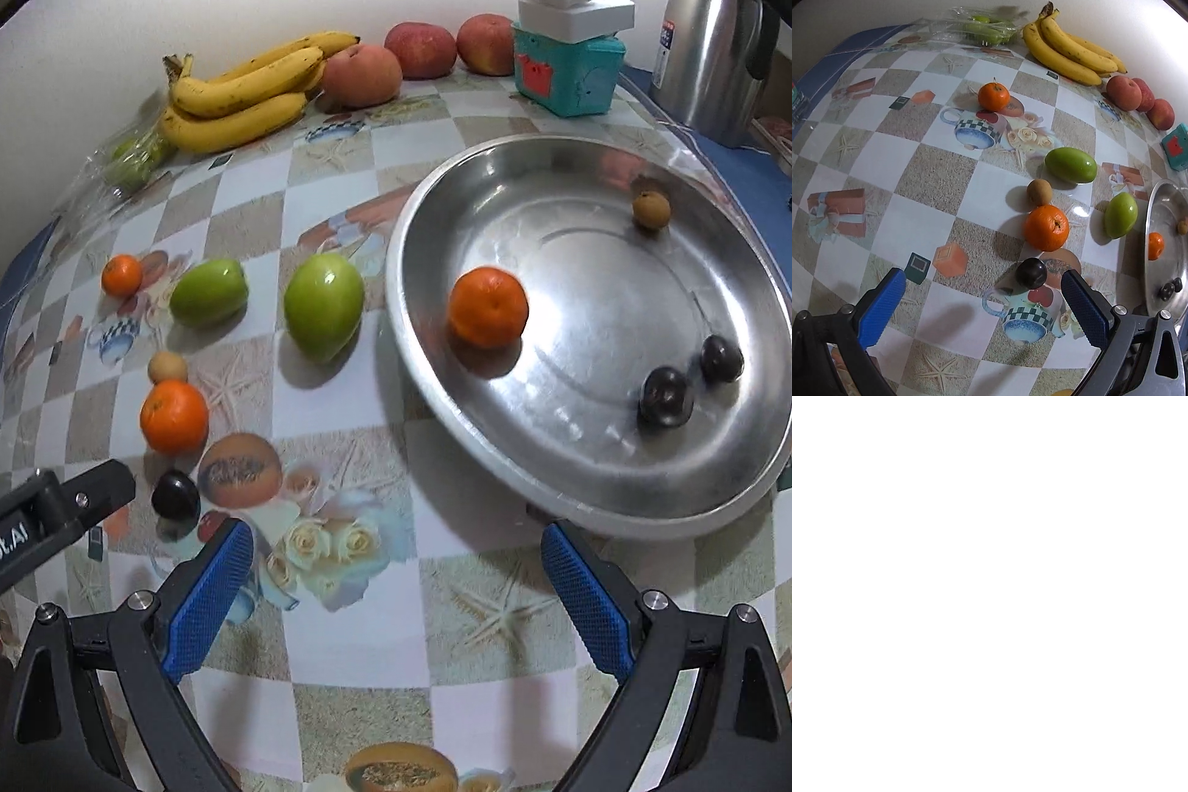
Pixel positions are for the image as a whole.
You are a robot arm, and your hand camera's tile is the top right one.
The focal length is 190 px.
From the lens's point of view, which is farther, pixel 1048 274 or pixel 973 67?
pixel 973 67

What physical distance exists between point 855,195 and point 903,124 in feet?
0.323

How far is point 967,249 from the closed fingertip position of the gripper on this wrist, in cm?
3.7

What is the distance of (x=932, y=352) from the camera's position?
0.123 m

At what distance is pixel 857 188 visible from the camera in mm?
163

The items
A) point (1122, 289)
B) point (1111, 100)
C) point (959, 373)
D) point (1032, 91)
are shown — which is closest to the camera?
point (959, 373)

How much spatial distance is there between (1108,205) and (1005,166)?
12.5 cm

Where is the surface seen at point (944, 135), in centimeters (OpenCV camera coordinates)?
(-5.0, -7.0, 19.5)

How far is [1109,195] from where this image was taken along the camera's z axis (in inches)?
7.92

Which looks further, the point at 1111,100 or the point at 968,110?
the point at 1111,100

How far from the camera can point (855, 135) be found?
0.183 m

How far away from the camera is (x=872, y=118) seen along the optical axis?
0.631 ft

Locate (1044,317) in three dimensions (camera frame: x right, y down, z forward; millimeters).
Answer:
(54, 113, 147)

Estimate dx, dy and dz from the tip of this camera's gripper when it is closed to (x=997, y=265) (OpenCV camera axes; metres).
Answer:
(0.013, 0.014, 0.033)

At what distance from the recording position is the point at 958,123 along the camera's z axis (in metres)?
0.202

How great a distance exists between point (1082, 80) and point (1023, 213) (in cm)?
27.7

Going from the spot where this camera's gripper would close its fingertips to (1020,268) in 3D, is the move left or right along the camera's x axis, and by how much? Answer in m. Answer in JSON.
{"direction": "right", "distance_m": 0.032}

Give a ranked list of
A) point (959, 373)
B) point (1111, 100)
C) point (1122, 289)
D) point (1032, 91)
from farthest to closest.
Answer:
point (1111, 100)
point (1032, 91)
point (1122, 289)
point (959, 373)

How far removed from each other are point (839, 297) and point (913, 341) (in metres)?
0.089

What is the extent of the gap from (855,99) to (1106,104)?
1.372ft

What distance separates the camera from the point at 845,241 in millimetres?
144

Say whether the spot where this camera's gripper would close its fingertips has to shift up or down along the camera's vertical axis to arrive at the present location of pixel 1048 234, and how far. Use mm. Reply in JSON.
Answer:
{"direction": "up", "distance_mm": 18}

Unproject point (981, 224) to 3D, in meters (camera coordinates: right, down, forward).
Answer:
(-0.008, 0.025, 0.169)

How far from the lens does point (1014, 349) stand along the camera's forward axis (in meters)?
0.134

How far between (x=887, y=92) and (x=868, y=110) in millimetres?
39

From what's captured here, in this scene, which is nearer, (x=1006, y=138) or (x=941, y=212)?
(x=941, y=212)

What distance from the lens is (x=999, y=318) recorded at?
14.3 centimetres
